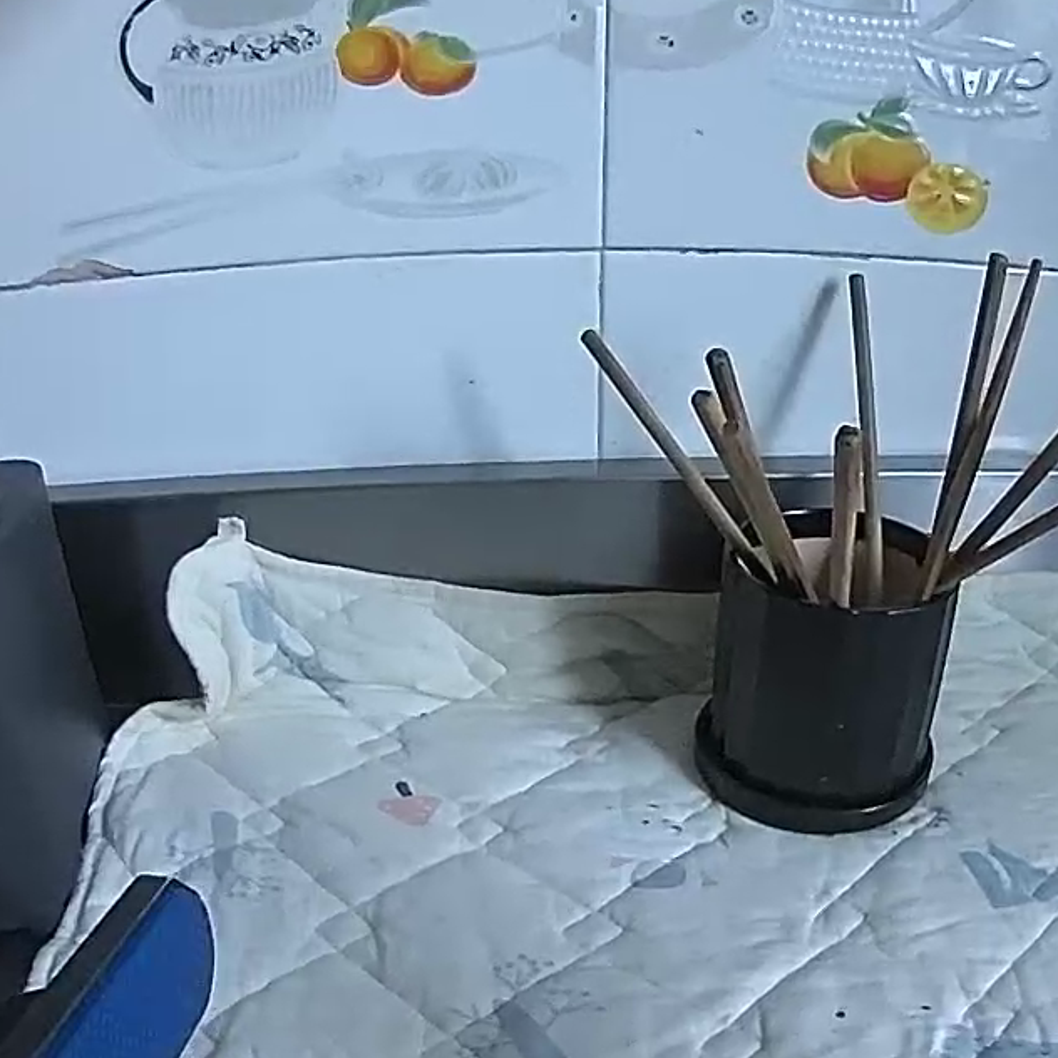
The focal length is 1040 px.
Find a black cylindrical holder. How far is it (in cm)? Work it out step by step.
Location: (814, 724)
Opposite edges: (711, 683), (931, 718)
Apparent span = sqrt((931 - 711)^2 + (718 - 683)^2) = 223 px
Actual span: about 9.8 cm
Depth = focal length * actual span / apparent span = 1040 * 9.8 / 223 = 45.7 cm
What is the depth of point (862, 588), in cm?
48.4
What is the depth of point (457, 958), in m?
0.37
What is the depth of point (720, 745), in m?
0.47
